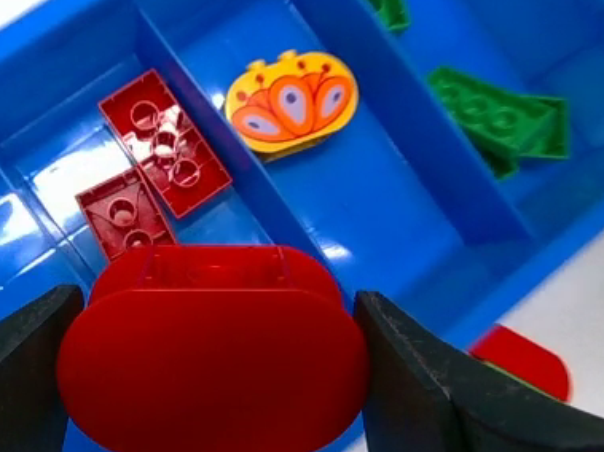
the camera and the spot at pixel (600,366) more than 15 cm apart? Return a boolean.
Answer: True
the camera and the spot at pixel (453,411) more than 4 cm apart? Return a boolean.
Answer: True
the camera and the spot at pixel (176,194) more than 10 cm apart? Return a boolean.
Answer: True
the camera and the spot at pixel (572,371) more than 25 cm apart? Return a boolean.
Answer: True
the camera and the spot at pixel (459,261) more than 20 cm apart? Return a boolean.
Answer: True
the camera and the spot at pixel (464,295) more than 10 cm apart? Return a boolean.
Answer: True
